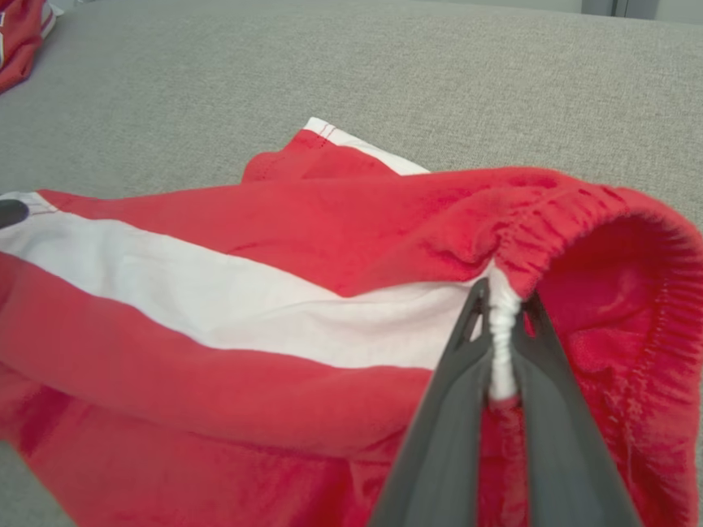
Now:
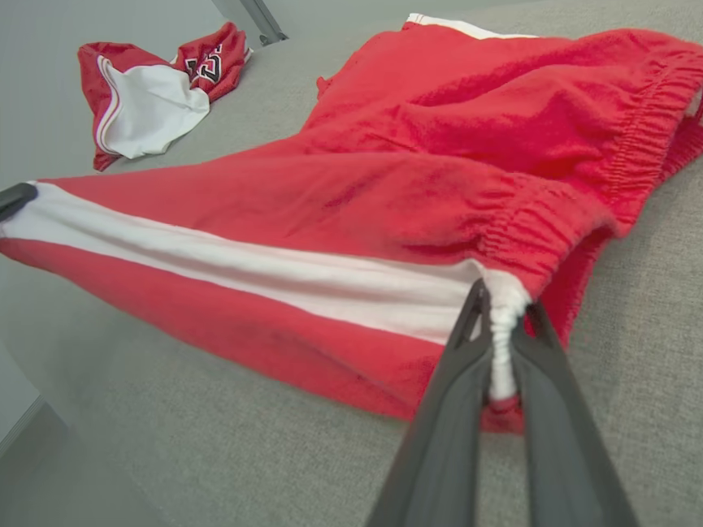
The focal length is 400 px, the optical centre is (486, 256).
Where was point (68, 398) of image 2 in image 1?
out of view
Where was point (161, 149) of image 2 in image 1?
out of view
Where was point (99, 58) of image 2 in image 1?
out of view
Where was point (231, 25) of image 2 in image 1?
out of view
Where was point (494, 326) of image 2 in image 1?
on the gripper
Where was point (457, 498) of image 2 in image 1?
on the gripper
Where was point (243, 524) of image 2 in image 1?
out of view
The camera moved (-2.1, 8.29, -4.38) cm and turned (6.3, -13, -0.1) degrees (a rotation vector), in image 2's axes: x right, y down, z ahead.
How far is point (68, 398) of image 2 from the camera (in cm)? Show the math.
In image 1: out of view, so can't triangulate
Depth by eye ≈ 26.6 cm
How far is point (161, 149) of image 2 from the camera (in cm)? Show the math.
In image 1: out of view, so can't triangulate
Depth by eye ≈ 40.3 cm
